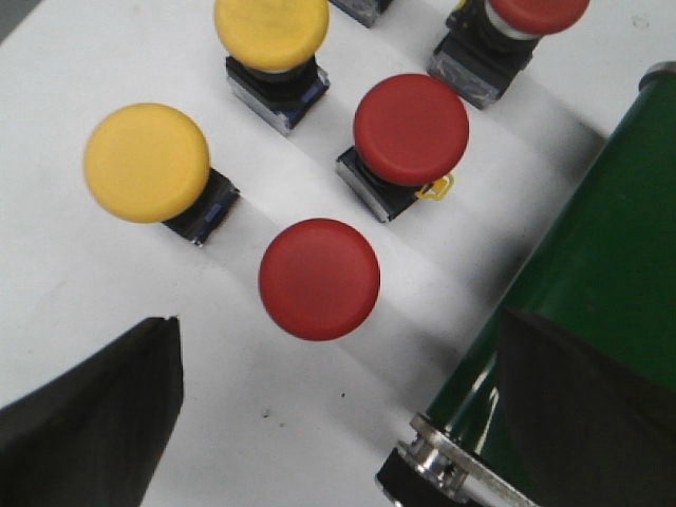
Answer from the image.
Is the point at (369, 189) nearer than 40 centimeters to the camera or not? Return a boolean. true
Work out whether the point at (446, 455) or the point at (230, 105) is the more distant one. point at (230, 105)
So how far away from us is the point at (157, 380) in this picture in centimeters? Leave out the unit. 9.8
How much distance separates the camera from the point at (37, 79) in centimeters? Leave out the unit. 23.5
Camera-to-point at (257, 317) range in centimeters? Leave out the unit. 23.1
